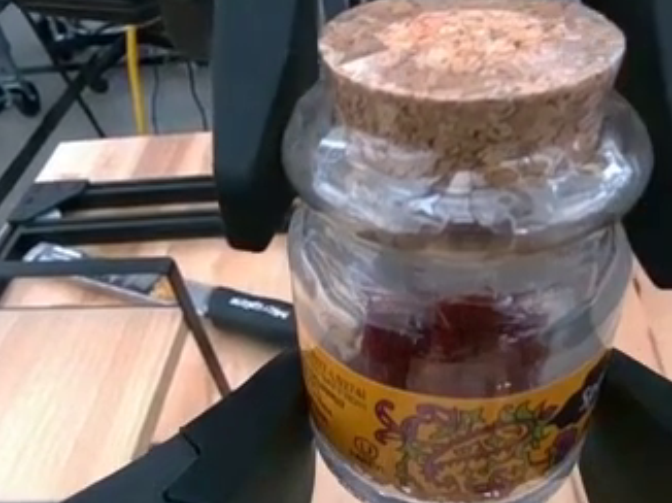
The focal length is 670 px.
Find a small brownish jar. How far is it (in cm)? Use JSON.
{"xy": [468, 141], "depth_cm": 5.8}
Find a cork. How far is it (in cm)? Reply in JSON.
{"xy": [468, 69], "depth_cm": 6.0}
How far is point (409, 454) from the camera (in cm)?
7.9
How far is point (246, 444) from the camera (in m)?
0.070
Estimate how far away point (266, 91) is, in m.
0.068
